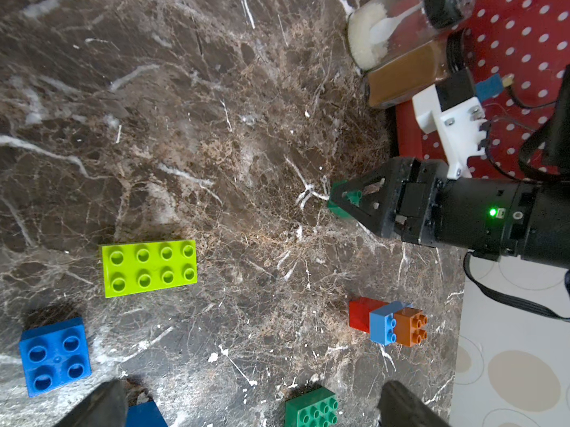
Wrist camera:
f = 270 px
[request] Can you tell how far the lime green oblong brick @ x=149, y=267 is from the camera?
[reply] It's roughly 18.7cm from the lens.
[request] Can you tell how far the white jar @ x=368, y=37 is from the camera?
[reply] It's roughly 32.1cm from the lens.
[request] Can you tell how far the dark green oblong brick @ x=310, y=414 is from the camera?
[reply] It's roughly 29.3cm from the lens.
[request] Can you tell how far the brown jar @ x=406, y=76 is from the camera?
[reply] It's roughly 31.8cm from the lens.
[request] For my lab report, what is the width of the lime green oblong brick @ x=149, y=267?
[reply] About 3.1cm across.
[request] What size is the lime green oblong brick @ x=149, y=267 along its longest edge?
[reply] It comes to about 6.3cm.
